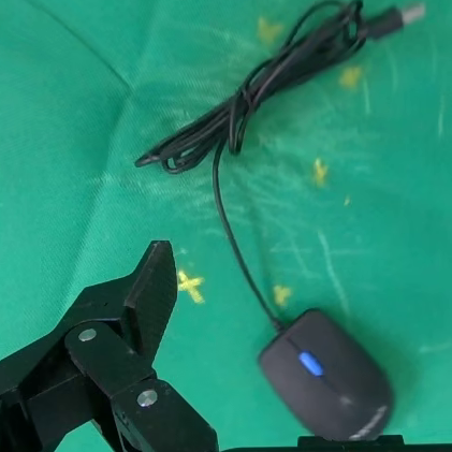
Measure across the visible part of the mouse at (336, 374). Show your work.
Physical size ≈ 6.1 cm
Edges: (293, 412), (365, 350)
Size in pixels = √((365 - 293)² + (412 - 350)²) = 95 px
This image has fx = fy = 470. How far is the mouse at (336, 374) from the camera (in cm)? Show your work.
Depth = focal length · physical size / size in pixels = 470 · 6.1 / 95 = 30.2 cm
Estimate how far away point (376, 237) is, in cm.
30.3
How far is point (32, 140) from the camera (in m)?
0.22
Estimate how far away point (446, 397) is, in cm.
35.9
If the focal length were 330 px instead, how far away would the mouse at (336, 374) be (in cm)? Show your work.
Depth = focal length · physical size / size in pixels = 330 · 6.1 / 95 = 21.2 cm
